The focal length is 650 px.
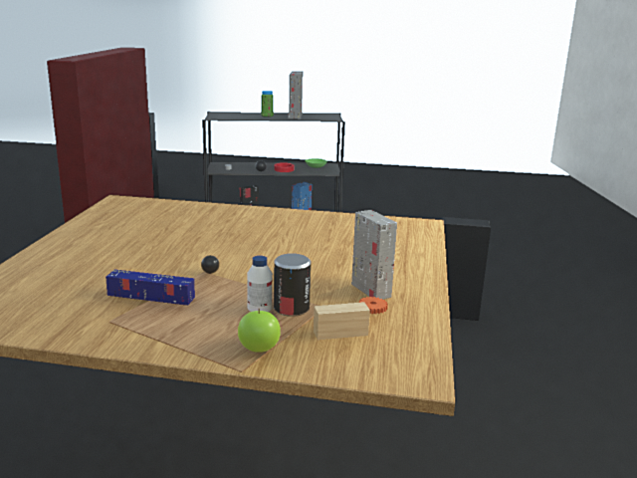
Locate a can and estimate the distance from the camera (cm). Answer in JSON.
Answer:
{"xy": [292, 284], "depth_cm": 128.6}

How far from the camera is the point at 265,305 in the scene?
1321mm

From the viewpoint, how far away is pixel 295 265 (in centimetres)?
128.0

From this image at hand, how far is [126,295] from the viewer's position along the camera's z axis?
4.468ft

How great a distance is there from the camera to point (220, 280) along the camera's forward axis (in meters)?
1.467

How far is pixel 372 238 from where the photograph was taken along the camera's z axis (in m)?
1.375

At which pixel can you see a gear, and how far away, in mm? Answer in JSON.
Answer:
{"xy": [375, 305], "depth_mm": 1359}

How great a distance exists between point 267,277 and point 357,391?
0.325 meters

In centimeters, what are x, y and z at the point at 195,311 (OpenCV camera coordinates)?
(-25.0, 14.7, 132.1)

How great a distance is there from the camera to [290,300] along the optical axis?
1.299m

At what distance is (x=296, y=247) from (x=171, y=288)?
0.430 meters

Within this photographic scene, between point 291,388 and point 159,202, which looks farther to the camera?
point 159,202

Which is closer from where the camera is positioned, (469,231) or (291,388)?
(291,388)

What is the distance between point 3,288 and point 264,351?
2.106 feet

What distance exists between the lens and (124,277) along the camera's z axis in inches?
53.32

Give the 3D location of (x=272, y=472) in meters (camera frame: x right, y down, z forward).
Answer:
(-0.144, 0.728, 2.035)

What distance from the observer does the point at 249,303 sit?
132.7cm

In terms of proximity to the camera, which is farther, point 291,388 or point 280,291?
point 280,291

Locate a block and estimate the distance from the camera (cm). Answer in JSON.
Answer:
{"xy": [340, 321], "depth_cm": 123.4}

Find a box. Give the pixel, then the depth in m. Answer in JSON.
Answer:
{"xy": [373, 254], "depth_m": 1.381}

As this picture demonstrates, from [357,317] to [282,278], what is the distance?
0.552ft
